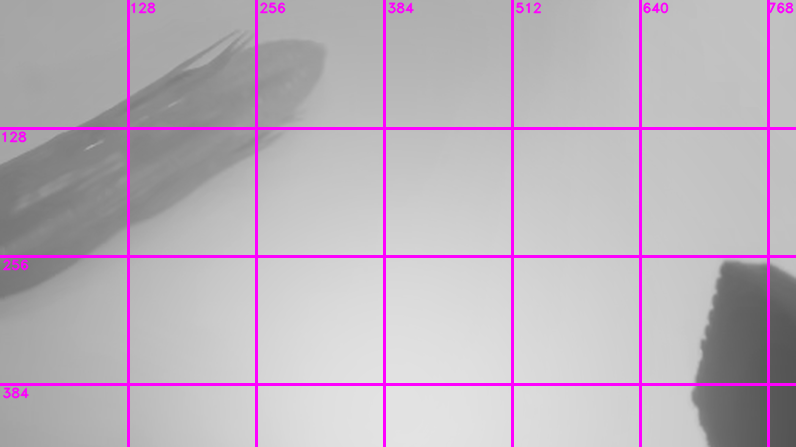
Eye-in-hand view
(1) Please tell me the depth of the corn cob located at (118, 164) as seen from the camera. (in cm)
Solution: roughly 38.8 centimeters
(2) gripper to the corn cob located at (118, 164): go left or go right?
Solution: left
